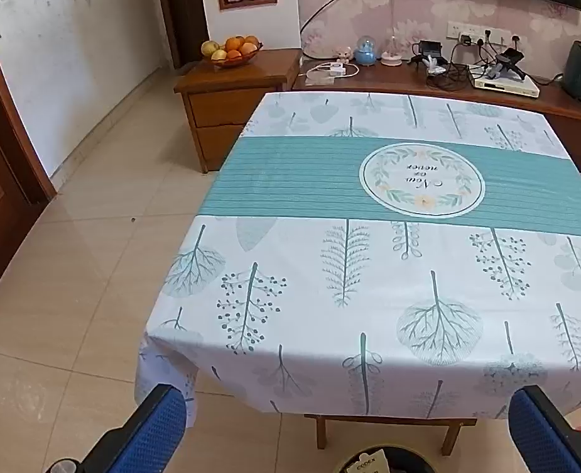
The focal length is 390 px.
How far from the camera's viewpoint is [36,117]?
1871mm

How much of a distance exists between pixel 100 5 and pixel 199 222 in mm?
2653

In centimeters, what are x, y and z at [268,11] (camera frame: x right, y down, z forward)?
(-13.9, -109.0, 165.1)

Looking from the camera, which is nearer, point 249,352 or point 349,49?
point 249,352

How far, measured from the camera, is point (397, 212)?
541 mm

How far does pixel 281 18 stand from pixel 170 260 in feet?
4.029

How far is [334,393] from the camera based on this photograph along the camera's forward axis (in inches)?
17.39

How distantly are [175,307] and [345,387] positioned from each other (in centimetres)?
23.0

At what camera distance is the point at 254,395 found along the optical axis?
490mm

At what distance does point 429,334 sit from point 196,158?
71.49 inches

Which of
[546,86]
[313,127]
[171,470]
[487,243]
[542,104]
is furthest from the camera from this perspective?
[546,86]

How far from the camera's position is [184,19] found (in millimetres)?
2973

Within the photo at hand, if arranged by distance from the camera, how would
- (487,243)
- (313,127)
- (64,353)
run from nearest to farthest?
(487,243) < (313,127) < (64,353)

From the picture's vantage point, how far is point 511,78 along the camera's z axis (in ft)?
4.993

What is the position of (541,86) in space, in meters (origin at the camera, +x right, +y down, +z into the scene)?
(1.250, -0.825, 1.590)

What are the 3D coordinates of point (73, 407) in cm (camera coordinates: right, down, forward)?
(-75.3, 53.9, 106.3)

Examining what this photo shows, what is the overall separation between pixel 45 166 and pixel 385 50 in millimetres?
2047

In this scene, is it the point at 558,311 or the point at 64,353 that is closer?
the point at 558,311

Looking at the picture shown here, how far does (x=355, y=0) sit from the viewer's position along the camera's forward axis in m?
1.640

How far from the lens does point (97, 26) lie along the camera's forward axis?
223.5cm

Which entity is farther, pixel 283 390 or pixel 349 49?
pixel 349 49

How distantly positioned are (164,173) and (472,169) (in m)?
1.669

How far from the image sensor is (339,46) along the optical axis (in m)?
1.826
